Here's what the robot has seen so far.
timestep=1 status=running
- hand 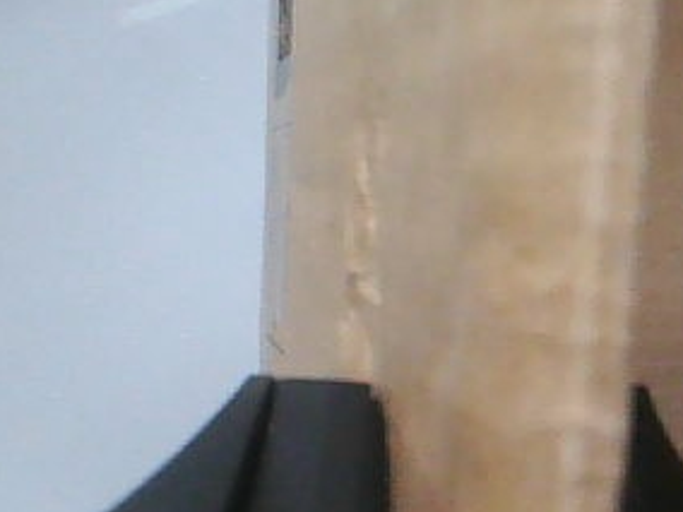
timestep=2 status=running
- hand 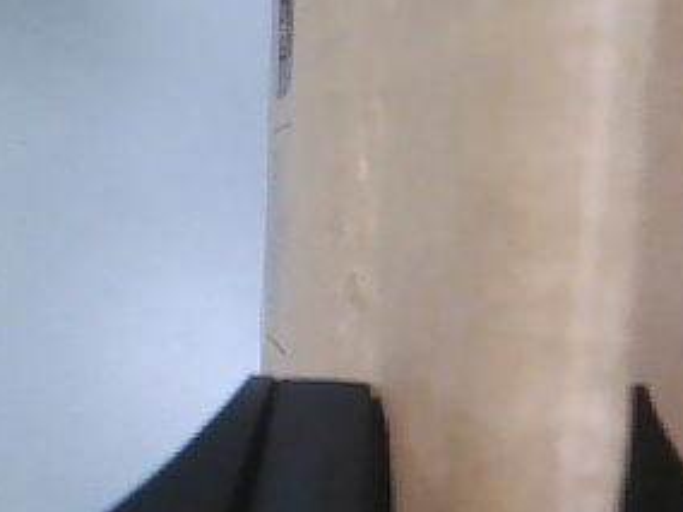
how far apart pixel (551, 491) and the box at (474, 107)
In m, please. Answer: Roughly 0.032 metres
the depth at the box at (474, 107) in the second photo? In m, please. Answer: Roughly 0.093 metres
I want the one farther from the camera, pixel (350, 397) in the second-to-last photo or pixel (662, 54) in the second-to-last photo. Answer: Pixel (662, 54) in the second-to-last photo
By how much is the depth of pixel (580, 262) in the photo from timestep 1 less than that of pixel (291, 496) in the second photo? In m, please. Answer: 0.025 metres
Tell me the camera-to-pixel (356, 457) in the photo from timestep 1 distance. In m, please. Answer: Roughly 0.100 metres
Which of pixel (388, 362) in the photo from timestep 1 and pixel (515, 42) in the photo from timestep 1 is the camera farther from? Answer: Pixel (388, 362) in the photo from timestep 1
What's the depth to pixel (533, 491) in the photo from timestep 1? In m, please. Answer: Roughly 0.075 metres
